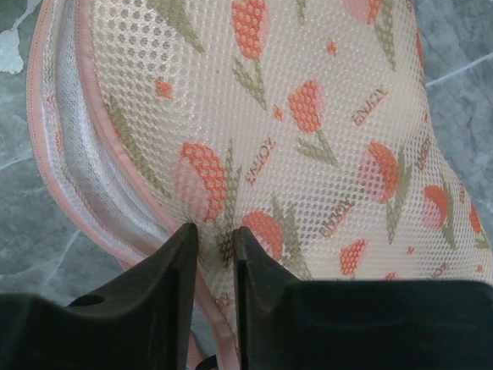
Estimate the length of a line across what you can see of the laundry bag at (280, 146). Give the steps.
True size ~ 17.7 cm
Edges: (67, 214), (426, 100)
Size in the image = sqrt((426 - 67)**2 + (214 - 100)**2) = 377 px
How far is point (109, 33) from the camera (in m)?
0.115
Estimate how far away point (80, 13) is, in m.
0.114
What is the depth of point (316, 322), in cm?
3.1
